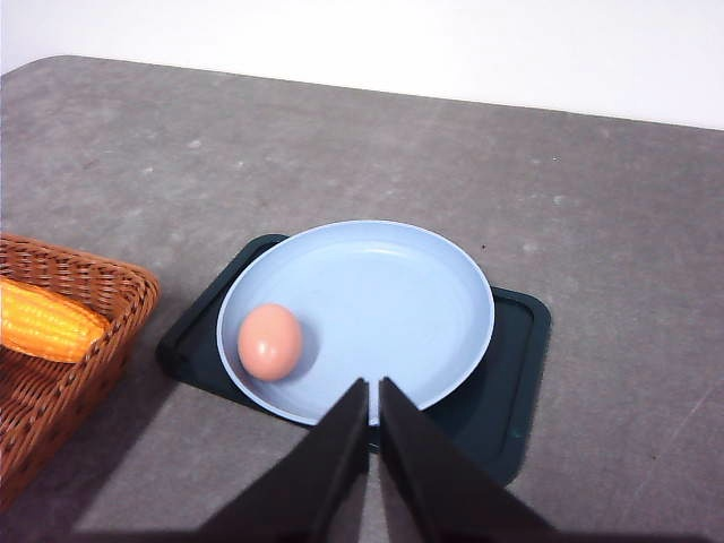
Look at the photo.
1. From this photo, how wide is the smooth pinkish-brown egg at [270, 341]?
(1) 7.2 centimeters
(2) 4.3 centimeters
(2) 4.3 centimeters
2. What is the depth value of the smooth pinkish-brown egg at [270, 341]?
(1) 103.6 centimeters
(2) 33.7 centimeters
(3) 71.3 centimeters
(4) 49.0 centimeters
(2) 33.7 centimeters
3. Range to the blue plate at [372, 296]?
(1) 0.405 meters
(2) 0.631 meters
(1) 0.405 meters
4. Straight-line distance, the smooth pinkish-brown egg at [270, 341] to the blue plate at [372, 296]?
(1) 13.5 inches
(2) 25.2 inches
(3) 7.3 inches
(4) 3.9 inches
(4) 3.9 inches
